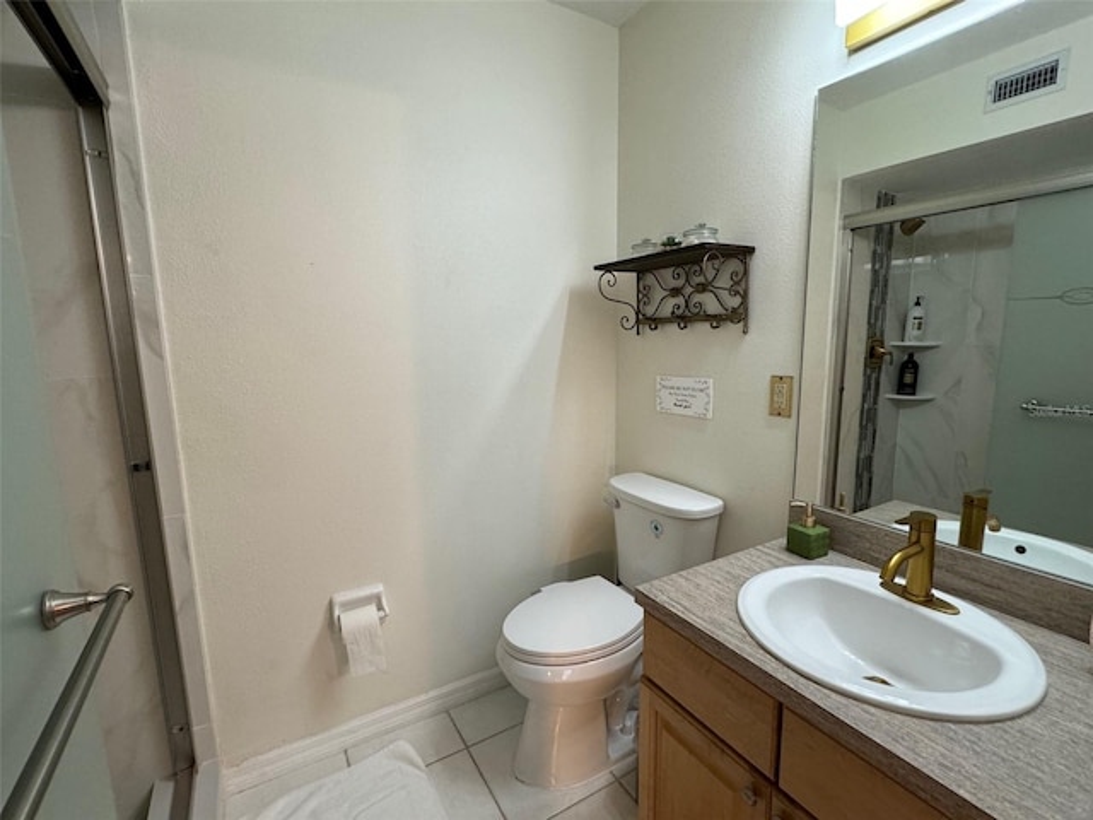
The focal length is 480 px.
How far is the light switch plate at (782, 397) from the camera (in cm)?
134.2
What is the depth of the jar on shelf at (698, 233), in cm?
139.7
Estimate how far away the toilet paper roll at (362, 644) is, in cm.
150.2
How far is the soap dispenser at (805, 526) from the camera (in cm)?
117.4
